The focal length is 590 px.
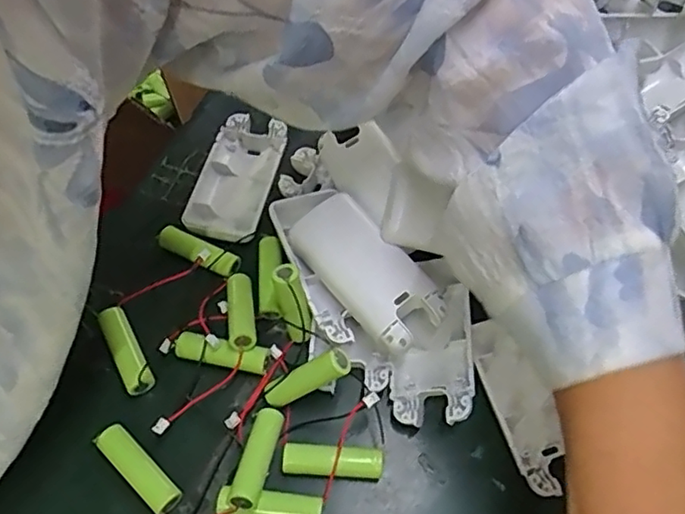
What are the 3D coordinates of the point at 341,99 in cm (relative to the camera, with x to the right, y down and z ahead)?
(0.0, -7.1, 26.4)

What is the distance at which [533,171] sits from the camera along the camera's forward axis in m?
0.203

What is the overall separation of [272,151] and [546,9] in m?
0.224

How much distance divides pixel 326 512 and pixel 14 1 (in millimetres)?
245

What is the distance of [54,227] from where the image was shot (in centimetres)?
20.5

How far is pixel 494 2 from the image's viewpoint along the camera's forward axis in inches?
8.57

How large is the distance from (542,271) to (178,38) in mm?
155

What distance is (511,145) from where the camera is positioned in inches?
8.12

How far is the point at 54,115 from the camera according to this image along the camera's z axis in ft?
0.581

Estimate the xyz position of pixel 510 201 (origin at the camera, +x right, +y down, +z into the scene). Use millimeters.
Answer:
(60, -20, 207)

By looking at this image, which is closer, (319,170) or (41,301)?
(41,301)

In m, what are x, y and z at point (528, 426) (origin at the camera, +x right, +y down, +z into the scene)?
(0.101, 0.092, 0.313)

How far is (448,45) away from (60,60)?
0.133 metres

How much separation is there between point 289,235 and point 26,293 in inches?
5.59

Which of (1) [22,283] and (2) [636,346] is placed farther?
(1) [22,283]

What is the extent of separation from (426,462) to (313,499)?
0.061 metres

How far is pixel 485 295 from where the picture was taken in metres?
0.230

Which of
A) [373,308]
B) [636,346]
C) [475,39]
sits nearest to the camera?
[636,346]

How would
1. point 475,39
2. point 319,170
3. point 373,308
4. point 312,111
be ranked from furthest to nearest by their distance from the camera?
point 319,170, point 373,308, point 312,111, point 475,39

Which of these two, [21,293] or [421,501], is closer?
[21,293]

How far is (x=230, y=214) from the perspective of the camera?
14.74 inches

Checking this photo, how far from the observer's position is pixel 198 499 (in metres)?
0.294

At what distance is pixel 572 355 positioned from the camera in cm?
19.6
